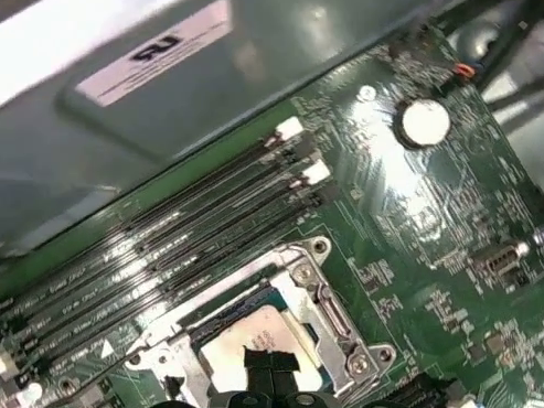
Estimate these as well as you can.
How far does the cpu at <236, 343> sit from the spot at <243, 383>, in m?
0.017m.

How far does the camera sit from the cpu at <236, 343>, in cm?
18.4cm.

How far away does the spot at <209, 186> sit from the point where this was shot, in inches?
7.4in.

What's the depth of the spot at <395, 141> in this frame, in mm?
198mm.

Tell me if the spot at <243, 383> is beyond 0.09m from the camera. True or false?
True.

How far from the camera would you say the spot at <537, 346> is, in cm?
20.4cm.

